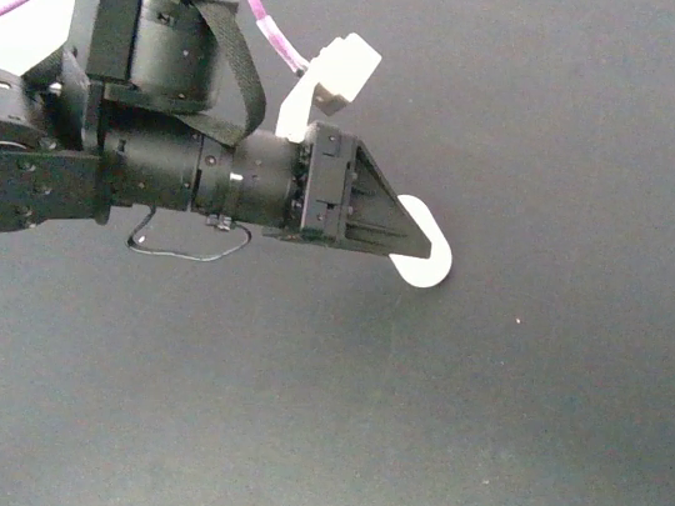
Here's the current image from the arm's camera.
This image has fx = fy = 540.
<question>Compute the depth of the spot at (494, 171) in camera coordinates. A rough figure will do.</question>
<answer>43 centimeters</answer>
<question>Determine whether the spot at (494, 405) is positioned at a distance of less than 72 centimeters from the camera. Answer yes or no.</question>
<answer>yes</answer>
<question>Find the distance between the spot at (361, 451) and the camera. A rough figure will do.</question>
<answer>34 centimeters</answer>
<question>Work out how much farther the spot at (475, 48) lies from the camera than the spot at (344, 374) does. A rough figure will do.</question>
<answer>15 centimeters</answer>
